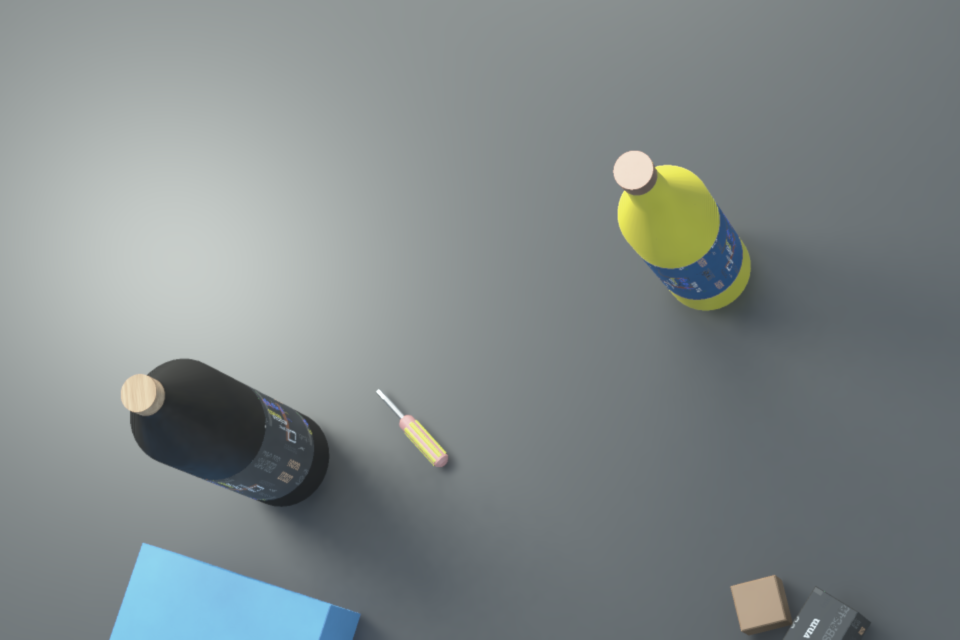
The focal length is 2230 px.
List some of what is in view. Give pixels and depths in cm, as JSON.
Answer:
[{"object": "bottle", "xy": [680, 232], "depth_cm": 174.3}, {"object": "screwdriver", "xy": [418, 434], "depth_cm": 197.1}]

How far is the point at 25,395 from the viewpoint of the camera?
6.913ft

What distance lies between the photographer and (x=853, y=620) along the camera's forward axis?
175.6 centimetres

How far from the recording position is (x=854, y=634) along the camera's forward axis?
1795mm

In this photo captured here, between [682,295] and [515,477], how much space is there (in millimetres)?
220

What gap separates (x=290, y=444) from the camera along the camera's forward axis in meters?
1.915

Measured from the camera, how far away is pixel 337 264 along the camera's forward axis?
2.046m

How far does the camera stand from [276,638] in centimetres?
189.8

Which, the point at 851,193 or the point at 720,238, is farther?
the point at 851,193

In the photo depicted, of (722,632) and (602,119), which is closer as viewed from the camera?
(722,632)

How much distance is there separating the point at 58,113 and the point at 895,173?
811mm

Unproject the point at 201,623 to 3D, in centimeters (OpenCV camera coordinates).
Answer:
(-24.0, 26.2, 192.1)

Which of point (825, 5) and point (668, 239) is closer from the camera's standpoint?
point (668, 239)

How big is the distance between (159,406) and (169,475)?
0.323 meters

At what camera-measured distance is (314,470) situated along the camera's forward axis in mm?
1977

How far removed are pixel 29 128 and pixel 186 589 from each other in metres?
0.518

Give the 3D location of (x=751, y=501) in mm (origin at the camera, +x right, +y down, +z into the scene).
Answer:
(230, 154, 1889)

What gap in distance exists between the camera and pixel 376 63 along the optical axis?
6.827 feet
